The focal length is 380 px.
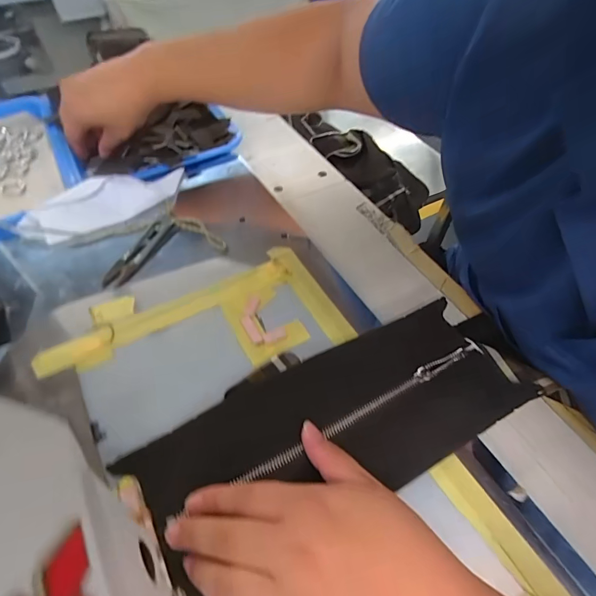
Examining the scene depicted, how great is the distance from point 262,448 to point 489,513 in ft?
0.55

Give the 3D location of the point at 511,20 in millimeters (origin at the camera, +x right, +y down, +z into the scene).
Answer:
(124, -162, 222)

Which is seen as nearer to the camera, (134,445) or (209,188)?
(134,445)

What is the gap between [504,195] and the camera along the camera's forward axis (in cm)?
27.0

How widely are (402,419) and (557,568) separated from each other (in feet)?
0.43

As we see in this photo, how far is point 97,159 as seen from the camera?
19.79 inches

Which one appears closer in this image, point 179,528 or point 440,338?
point 179,528

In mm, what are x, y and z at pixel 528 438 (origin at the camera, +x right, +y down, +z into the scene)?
(188, 114, 311)

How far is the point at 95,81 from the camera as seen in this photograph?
42.0cm

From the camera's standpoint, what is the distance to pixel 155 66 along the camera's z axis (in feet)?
1.41

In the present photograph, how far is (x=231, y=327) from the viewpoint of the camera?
1.154 feet

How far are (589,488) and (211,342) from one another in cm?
32.8

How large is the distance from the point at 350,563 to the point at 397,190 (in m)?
0.54

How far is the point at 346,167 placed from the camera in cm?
58.5

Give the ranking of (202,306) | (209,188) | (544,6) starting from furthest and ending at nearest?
(209,188)
(202,306)
(544,6)

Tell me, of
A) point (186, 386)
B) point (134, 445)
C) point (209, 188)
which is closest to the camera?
point (134, 445)

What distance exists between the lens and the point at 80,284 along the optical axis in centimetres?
38.2

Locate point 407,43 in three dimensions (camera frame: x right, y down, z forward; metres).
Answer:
(0.096, -0.224, 0.337)

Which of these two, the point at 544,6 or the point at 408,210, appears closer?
the point at 544,6

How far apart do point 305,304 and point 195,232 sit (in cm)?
15.4

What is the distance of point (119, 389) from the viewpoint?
12.25 inches

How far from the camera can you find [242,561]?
21.0 cm

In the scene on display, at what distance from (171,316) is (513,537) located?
31.8cm
